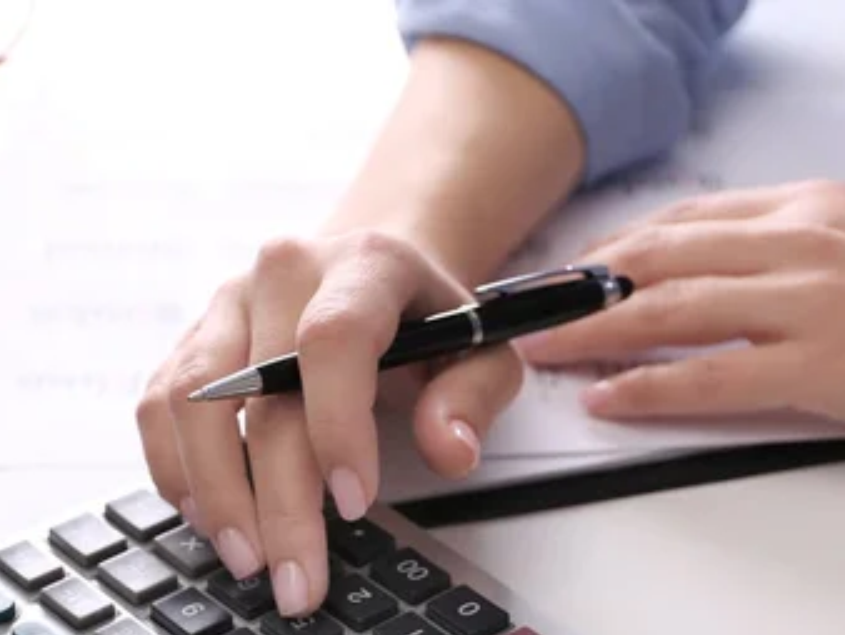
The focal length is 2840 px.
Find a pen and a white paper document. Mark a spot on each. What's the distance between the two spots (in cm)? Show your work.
Pen: at (458, 326), depth ≈ 66.7 cm
White paper document: at (111, 281), depth ≈ 73.2 cm
Gap across the image ≈ 8.8 cm
Depth gap = 73.2 − 66.7 = 6.5 cm
Total distance = √(gap across the image² + depth gap²) = √(8.8² + 6.5²) = 10.9 cm
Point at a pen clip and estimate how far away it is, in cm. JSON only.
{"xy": [543, 281], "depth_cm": 68.6}
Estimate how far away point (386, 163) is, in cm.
75.0
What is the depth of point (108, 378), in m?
0.703
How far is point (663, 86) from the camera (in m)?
0.793
